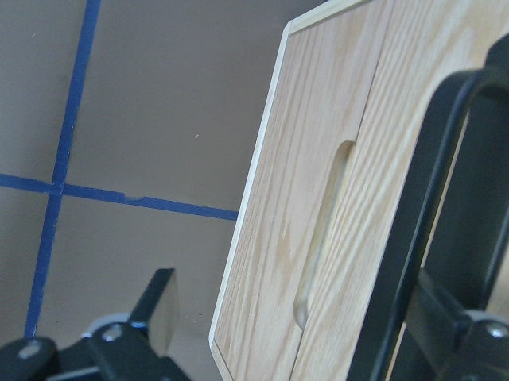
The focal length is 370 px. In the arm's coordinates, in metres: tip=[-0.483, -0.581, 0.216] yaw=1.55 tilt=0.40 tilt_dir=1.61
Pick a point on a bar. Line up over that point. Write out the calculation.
Bar: pixel (421, 230)
Spot straight below the gripper: (189, 193)
Offset right in the picture ≈ 0.028 m
Offset up in the picture ≈ 0.030 m, ignoring height (the point only appears below the landing spot because of the viewpoint)
Picture right, in the arm's axes = (cos(yaw), sin(yaw)) = (cos(1.55), sin(1.55)) = (0.021, 1.000)
Picture up, in the arm's axes = (-sin(yaw), cos(yaw)) = (-1.000, 0.021)
Move = offset right × picture right + offset up × picture up = 0.028 × (0.021, 1.000) + 0.030 × (-1.000, 0.021) = (-0.029, 0.029) m
Goal = tip + move = (-0.483, -0.581) + (-0.029, 0.029) = (-0.512, -0.552) m
Distance to move = √((-0.029)² + 0.029²) = 0.041 m
Lined up before the move (within 0.02 m)? 0.041 ≥ 0.02, so no
